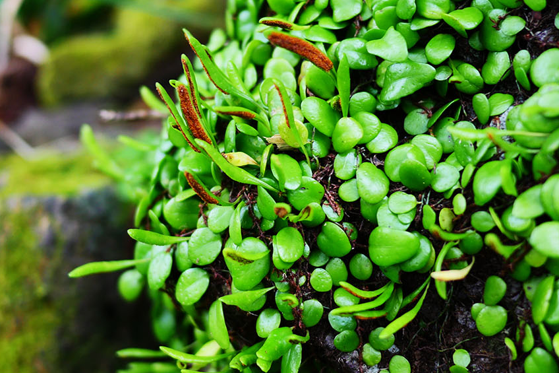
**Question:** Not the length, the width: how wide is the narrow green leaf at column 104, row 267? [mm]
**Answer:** 4 mm.

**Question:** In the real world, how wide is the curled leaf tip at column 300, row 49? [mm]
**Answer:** 5 mm.

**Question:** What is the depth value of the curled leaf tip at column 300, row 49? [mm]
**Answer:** 210 mm.

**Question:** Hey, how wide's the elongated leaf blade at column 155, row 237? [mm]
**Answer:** 4 mm.

